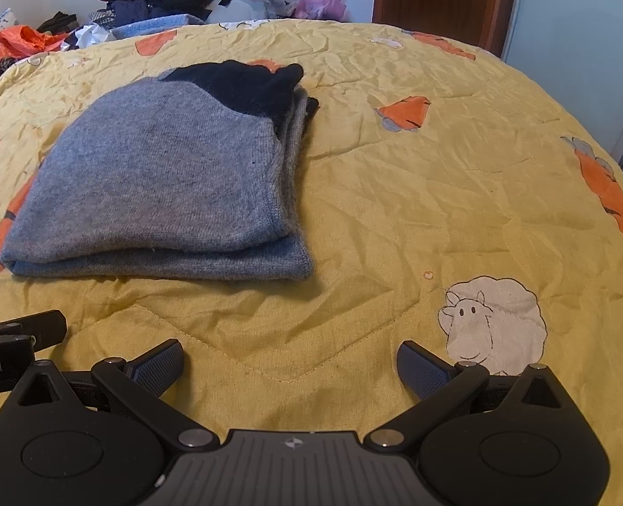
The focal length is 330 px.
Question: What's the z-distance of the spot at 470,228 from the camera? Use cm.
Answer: 19.8

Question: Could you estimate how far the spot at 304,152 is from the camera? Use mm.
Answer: 240

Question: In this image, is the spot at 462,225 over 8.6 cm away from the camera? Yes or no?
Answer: yes

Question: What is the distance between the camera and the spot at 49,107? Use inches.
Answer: 13.1

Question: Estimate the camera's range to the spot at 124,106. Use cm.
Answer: 22.4

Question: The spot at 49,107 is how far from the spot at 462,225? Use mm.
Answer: 543

